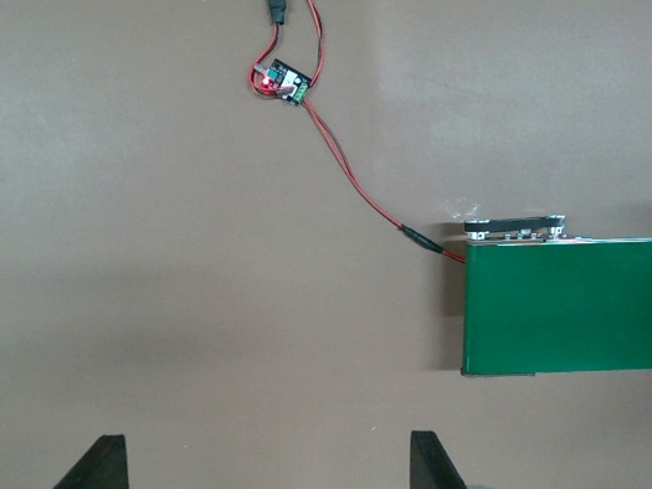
**Question:** Estimate how far the small circuit board at (280, 80) lies from pixel (237, 473) in the physical scene.
**Answer:** Estimated: 50.8cm.

**Question:** Need depth of the small circuit board at (280, 80) from the camera.
**Answer:** Somewhere near 55.6cm.

**Question:** Pixel (237, 473) and pixel (554, 334): which is further from the camera?
**Answer:** Pixel (237, 473), it's more distant.

**Question:** depth of pixel (128, 89)
**Answer:** 55.8cm.

**Question:** How far into the scene is pixel (483, 482), counting from the camera?
**Answer:** Around 64.6cm.

